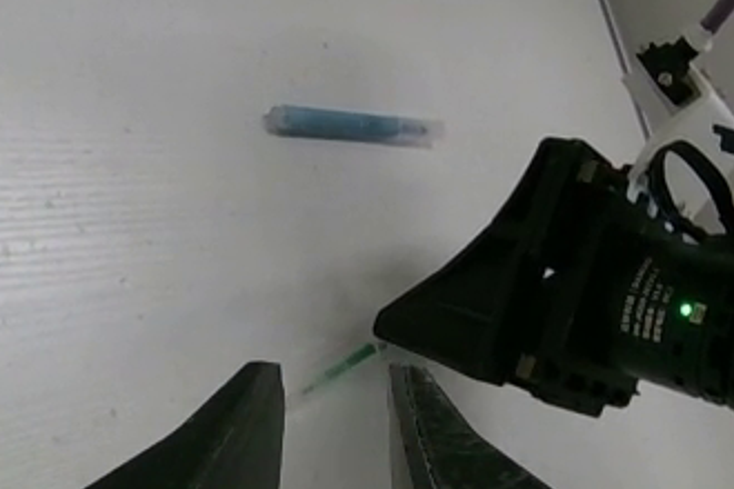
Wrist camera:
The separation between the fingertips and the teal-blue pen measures 30.6 centimeters.
